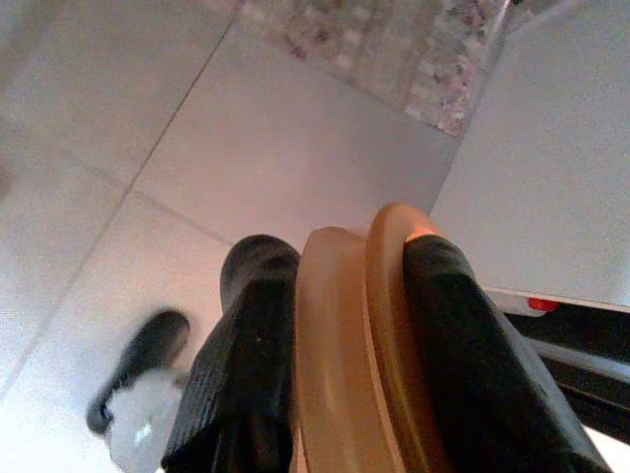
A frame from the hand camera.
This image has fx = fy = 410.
Determine whether pixel (32, 299) is positioned at a distance of less than 40 inches from the camera. Yes or no?
Answer: yes
Depth to pixel (21, 89), please. Give it in inches.
Answer: 23.6
is pixel (178, 58) closer than 60 inches to the camera
Yes or no?
Answer: yes
How far into the scene is pixel (31, 208), counting from the camera in inches?
Answer: 23.6
Range to pixel (323, 292) in inches?
Answer: 3.0
How far off is pixel (323, 292) from pixel (64, 110) in inches?
Answer: 27.3
Is pixel (139, 43) less than 10 inches from the camera? Yes or no?
Answer: no
I need to know if pixel (64, 110) is closer than 60 inches to the camera. Yes or no?
Answer: yes
